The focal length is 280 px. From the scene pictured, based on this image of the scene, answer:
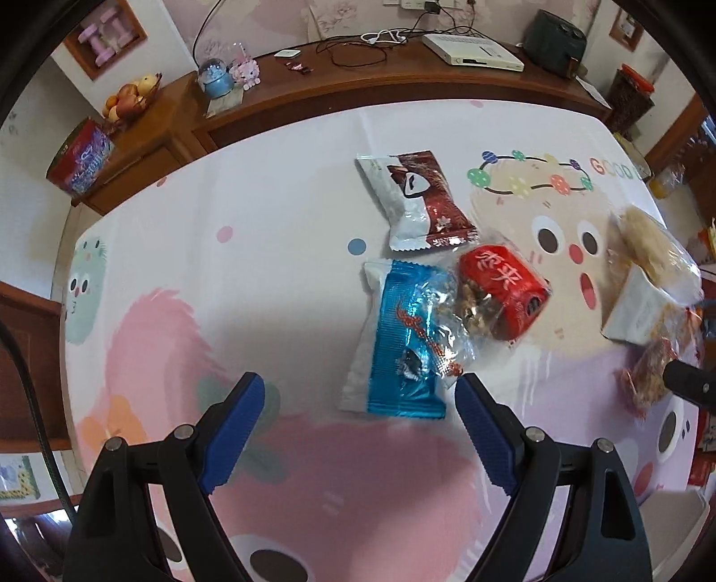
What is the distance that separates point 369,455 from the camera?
0.129 meters

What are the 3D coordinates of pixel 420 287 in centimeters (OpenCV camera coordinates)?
(2.9, -0.7, 12.2)

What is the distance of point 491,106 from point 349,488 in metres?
0.309

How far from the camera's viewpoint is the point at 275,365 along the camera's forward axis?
143mm

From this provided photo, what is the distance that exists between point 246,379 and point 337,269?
0.078m

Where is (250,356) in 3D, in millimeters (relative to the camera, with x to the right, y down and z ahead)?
(-60, 30, 146)

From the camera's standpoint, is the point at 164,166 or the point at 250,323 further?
the point at 164,166

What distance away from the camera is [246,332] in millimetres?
149

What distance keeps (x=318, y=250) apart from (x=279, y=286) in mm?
31

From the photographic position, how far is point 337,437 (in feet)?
0.434

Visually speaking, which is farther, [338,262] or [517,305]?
[338,262]

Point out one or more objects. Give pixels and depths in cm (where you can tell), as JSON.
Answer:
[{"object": "white-and-maroon wrapper", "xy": [417, 202], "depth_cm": 13.6}, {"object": "red-and-clear snack bag", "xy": [497, 300]}, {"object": "sideboard", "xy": [403, 85], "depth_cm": 64.1}, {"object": "blue packet", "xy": [403, 353], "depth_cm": 11.9}, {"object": "counter", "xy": [268, 250], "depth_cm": 15.9}]

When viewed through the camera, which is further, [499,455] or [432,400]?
[432,400]

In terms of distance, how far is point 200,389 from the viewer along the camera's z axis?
0.143 meters

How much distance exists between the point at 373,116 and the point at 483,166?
0.303 ft

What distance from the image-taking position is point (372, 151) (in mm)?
170

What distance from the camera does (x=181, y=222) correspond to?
0.563 ft

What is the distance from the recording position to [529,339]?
135 mm
